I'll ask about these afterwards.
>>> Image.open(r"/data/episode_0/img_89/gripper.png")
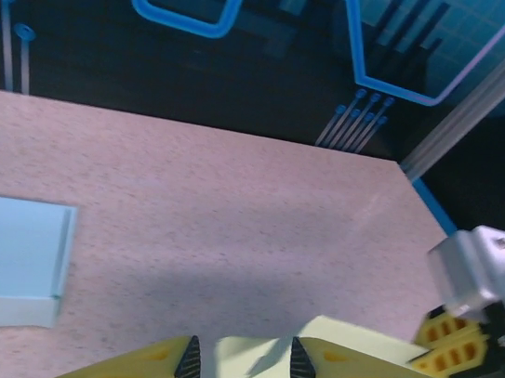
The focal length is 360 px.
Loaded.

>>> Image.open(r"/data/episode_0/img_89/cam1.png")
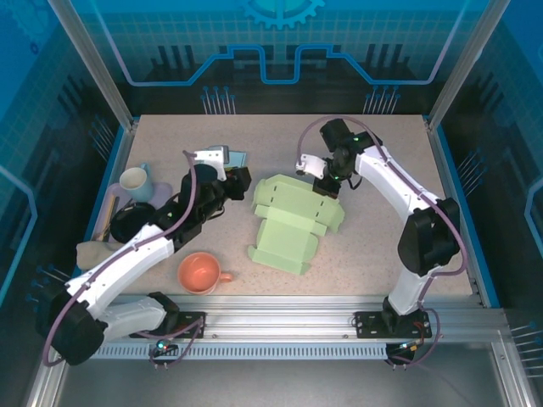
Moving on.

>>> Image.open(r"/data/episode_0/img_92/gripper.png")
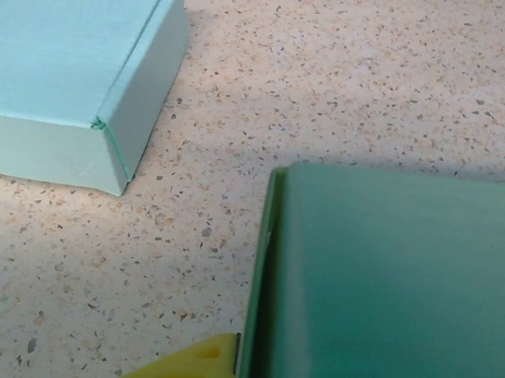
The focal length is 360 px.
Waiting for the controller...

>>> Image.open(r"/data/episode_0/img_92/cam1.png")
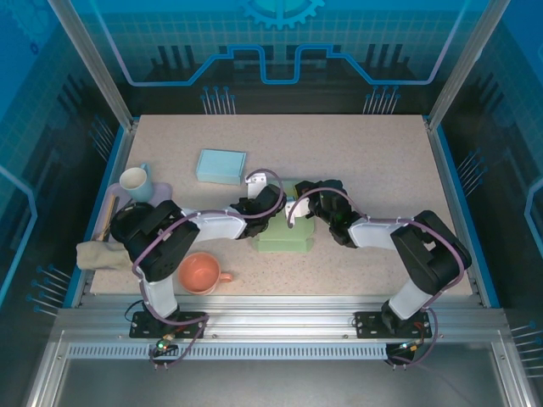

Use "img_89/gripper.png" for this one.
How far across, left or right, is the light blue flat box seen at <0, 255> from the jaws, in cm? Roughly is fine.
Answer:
20 centimetres to the left.
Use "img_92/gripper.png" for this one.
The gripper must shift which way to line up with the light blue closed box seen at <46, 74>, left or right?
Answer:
Left.
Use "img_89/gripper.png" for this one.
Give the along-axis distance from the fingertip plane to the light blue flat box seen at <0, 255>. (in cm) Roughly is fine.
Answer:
18 centimetres.
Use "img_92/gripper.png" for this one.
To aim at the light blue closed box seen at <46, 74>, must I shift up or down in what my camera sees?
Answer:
Up.
